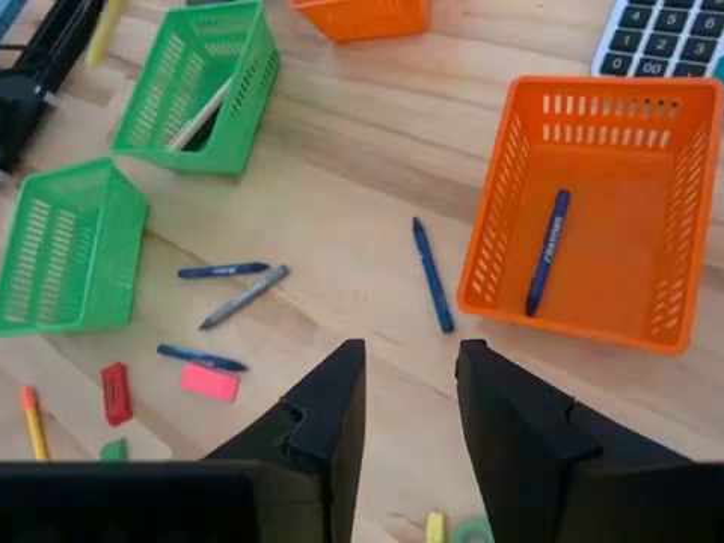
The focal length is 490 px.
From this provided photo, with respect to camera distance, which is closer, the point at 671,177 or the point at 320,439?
the point at 320,439

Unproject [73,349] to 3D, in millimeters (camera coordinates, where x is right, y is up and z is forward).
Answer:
(-266, -72, 451)

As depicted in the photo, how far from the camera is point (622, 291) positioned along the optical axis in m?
0.290

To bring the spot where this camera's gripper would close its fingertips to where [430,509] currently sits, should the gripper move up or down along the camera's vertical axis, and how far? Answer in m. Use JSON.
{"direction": "down", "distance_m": 0.125}

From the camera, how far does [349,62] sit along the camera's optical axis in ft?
1.426

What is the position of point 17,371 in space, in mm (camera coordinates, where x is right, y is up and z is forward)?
(-330, -96, 470)

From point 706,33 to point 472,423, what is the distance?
340 millimetres

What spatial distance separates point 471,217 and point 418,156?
69mm

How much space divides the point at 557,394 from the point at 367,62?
15.91 inches

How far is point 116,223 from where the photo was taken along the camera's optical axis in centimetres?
42.5

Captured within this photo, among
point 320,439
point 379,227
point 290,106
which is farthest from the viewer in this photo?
point 290,106

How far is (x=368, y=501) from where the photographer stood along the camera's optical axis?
0.310m

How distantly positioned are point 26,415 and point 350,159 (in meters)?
0.374

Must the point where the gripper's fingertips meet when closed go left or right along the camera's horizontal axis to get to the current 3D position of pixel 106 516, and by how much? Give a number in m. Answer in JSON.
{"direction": "left", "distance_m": 0.031}

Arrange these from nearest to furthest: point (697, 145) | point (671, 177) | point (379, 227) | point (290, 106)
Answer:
1. point (697, 145)
2. point (671, 177)
3. point (379, 227)
4. point (290, 106)

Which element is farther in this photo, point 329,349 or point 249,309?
point 249,309

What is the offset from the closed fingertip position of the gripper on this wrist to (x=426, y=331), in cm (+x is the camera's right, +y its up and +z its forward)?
(3.1, -2.1, 22.3)

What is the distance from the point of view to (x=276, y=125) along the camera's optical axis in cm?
44.3

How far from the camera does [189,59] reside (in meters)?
0.482

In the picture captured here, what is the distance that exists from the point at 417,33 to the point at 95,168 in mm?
304

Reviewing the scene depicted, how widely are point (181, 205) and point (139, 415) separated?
0.615 ft

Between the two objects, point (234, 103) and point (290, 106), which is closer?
point (234, 103)

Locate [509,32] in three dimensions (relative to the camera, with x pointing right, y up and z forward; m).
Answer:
(0.116, 0.188, 0.382)

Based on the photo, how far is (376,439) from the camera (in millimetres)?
321

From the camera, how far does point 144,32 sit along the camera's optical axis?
56.7 cm

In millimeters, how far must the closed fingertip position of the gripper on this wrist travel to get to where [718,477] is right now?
73

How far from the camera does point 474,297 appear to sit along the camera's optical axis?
0.924ft
